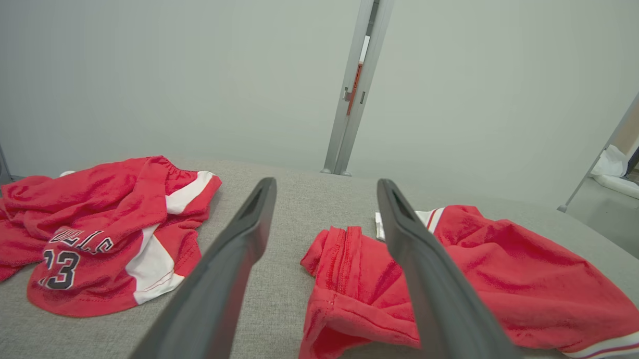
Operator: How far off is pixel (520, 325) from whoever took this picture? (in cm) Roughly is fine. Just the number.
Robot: 23
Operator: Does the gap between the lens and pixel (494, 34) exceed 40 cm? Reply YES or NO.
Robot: YES
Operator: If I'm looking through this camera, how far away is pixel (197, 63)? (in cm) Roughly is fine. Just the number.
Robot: 64
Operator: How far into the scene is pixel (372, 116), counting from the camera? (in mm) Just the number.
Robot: 755
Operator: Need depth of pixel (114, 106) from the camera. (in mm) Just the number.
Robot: 672
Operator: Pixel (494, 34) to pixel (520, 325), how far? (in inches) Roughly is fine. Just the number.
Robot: 30
